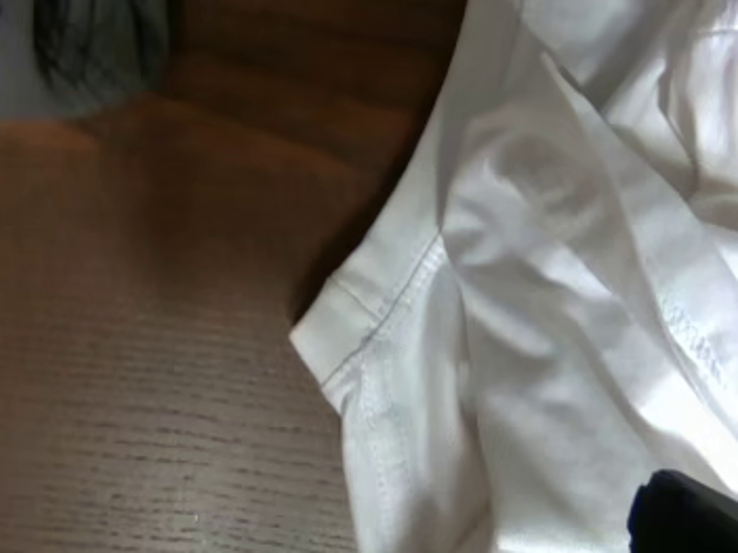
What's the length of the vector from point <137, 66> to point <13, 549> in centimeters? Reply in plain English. About 14.5 centimetres.
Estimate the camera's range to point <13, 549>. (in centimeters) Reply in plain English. 19.5 centimetres.
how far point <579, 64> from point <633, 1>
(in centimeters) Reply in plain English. About 2.4 centimetres, straight-line.
